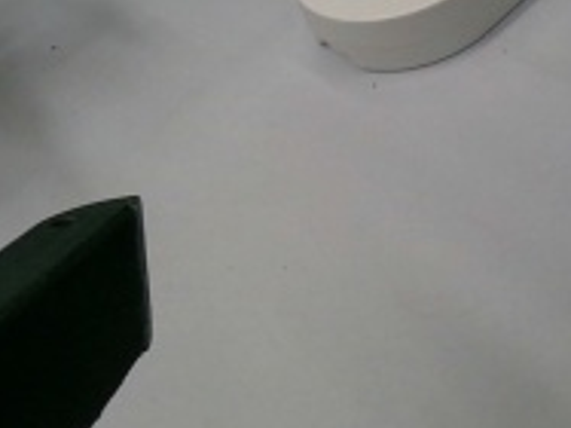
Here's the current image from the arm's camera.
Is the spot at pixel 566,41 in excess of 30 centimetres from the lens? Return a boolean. false
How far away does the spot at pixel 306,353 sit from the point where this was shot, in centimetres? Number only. 22.7
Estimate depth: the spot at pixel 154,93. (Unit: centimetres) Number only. 34.1
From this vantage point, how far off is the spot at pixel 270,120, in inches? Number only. 11.7
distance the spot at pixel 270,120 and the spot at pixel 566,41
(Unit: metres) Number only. 0.131
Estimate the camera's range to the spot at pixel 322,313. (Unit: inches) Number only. 9.1
